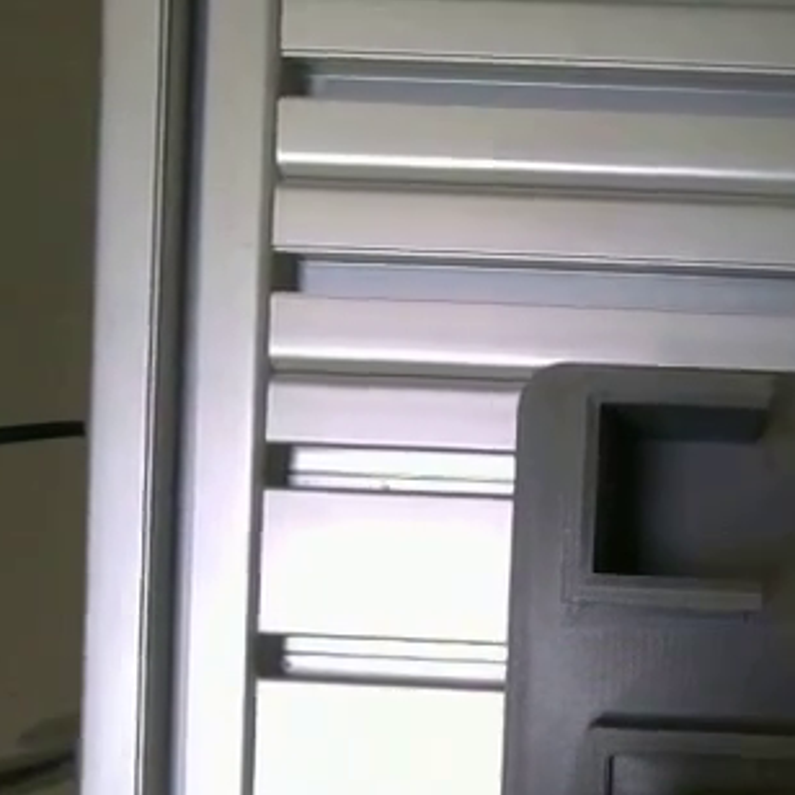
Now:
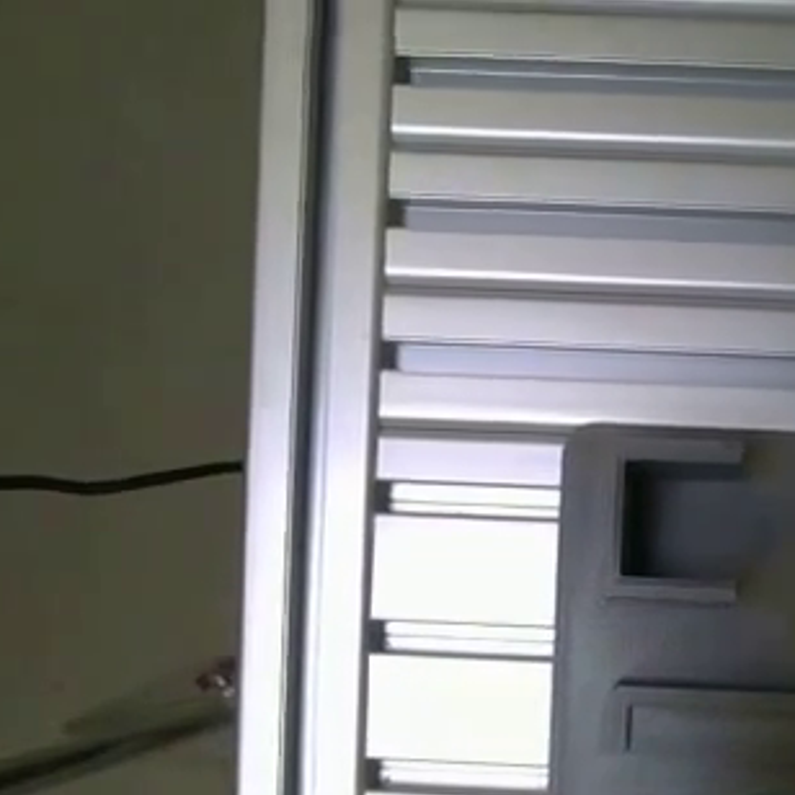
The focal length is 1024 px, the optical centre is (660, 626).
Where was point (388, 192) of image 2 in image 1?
[281, 48]
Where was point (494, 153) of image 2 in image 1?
out of view
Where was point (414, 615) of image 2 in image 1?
[320, 627]
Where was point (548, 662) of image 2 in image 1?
[499, 690]
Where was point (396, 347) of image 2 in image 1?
[294, 261]
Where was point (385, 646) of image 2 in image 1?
[283, 669]
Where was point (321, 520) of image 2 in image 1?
[195, 499]
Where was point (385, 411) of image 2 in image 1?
[279, 349]
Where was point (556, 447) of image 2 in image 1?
[510, 397]
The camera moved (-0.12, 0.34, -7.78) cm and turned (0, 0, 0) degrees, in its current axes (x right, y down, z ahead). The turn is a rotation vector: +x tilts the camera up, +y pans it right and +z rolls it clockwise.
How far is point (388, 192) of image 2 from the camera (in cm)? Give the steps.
Match in image 1: (281, 48)
Lens distortion: too large to triangulate
Depth ≈ 28.6 cm
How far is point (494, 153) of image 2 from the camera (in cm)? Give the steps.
Match in image 1: out of view, so can't triangulate
Depth ≈ 28.5 cm
